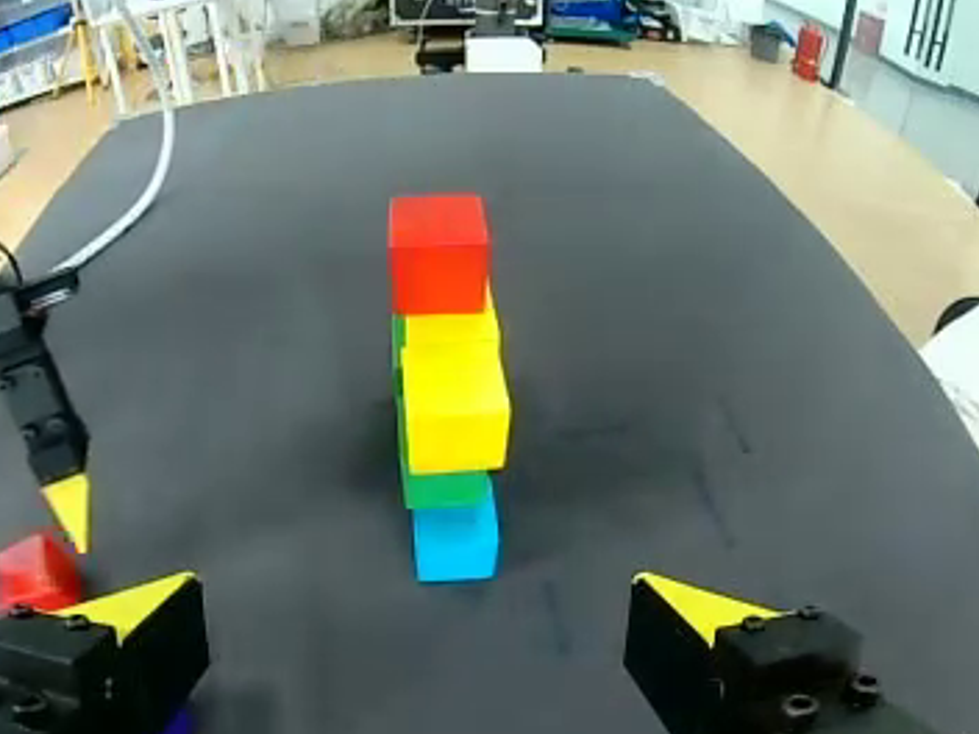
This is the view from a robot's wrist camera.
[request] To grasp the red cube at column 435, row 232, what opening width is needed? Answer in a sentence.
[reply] The estimated width of the red cube at column 435, row 232 is 3.0 centimetres.
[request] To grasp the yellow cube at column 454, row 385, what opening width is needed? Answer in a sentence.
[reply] The estimated width of the yellow cube at column 454, row 385 is 3.0 centimetres.
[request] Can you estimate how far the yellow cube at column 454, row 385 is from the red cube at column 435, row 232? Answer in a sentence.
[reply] The vector from the red cube at column 435, row 232 to the yellow cube at column 454, row 385 has a length of 4.8 centimetres.
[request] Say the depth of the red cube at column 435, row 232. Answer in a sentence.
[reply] From the look of it, the red cube at column 435, row 232 is 18.0 centimetres from the camera.
